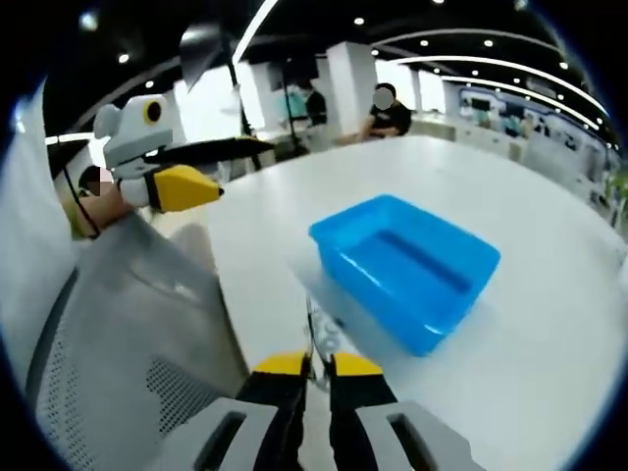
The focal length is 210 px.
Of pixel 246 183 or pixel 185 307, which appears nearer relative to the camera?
pixel 185 307

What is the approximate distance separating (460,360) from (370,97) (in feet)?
13.532

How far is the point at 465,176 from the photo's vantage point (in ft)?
1.396

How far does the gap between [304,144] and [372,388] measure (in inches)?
93.50

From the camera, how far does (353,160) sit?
2.006 ft

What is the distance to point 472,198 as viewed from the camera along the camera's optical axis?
32.9 cm

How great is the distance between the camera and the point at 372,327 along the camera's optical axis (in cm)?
17.6

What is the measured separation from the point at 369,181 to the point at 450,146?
0.650 metres

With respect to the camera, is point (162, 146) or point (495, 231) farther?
point (495, 231)

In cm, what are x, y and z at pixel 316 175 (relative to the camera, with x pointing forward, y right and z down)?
(53.7, -0.2, -20.6)

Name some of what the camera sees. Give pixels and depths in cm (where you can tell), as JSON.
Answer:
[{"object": "grey mesh chair", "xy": [129, 325]}, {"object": "container", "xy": [407, 259], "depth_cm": 22.9}]

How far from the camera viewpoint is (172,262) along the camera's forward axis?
0.208 meters

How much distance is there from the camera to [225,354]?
177 millimetres

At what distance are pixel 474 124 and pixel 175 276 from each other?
5.638 m

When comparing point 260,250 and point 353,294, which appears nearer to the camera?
point 353,294

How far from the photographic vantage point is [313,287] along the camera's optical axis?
0.741ft

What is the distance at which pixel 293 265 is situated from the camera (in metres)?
0.260

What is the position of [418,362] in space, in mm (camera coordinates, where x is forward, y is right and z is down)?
(139, 83, 92)
